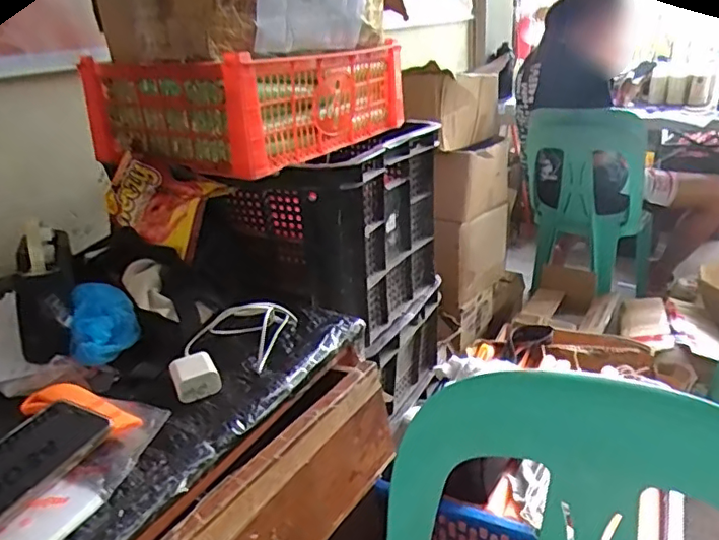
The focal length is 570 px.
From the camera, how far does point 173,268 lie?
0.75m

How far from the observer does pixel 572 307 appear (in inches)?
78.87

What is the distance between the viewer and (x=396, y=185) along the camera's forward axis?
0.88 meters

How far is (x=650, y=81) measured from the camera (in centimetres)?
241.7

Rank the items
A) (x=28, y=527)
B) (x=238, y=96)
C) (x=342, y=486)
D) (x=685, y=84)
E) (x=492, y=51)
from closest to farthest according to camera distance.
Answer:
(x=28, y=527) < (x=342, y=486) < (x=238, y=96) < (x=685, y=84) < (x=492, y=51)

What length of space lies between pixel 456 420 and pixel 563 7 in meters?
1.78

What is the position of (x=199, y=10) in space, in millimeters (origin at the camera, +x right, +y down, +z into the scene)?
(-206, -334, 730)

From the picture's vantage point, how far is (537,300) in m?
1.99

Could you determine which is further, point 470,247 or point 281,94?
point 470,247

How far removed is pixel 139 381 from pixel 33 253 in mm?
209

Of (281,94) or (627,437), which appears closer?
(627,437)

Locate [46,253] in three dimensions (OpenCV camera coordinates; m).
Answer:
(-0.376, -0.020, 0.680)

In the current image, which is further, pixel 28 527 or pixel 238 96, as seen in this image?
pixel 238 96

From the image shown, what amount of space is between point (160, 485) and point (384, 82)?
2.543ft

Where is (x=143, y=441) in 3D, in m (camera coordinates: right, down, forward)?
(-0.194, 0.153, 0.508)

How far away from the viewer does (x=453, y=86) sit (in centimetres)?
151.4

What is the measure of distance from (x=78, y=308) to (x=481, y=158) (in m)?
1.16

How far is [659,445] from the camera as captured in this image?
1.756 ft

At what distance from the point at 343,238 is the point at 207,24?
32.7 cm

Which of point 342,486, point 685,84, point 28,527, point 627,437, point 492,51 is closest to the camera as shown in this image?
point 28,527

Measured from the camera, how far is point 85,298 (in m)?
0.65

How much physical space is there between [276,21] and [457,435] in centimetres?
59.1

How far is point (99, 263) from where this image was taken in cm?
82.5
